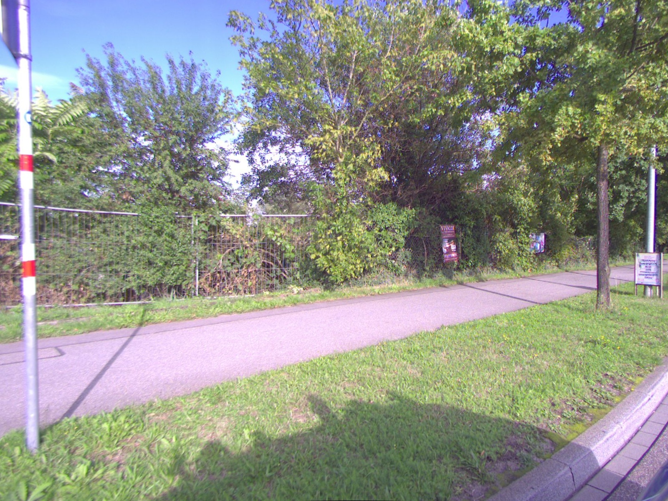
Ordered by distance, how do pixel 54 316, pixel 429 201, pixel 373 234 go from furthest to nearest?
pixel 429 201 → pixel 373 234 → pixel 54 316

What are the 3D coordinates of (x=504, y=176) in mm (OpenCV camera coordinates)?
(5680, -2354, 13429)

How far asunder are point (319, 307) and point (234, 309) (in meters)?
1.60

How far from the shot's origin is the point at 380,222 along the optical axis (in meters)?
11.0

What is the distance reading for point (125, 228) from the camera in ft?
28.5

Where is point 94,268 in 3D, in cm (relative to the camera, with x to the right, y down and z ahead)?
(-486, 36, 873)

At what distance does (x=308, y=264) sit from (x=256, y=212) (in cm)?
169

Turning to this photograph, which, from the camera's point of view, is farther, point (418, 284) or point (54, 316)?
point (418, 284)

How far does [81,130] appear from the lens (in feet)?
30.4

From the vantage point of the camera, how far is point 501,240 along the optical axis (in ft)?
51.6

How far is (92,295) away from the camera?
32.1 ft

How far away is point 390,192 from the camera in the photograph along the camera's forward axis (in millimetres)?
12472

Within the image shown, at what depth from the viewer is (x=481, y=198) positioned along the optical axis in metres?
15.2

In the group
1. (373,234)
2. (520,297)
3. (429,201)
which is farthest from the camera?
(429,201)

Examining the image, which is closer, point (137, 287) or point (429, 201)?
point (137, 287)

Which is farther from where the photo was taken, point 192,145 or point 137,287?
point 192,145

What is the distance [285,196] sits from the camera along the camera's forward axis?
14.1m

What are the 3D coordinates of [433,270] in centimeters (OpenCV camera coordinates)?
(307, 60, 1268)

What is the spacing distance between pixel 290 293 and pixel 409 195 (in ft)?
18.2

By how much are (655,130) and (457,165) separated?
495cm

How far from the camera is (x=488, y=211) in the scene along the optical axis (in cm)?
1568

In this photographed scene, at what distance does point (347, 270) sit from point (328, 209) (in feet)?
5.50

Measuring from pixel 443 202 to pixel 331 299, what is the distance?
7032 millimetres
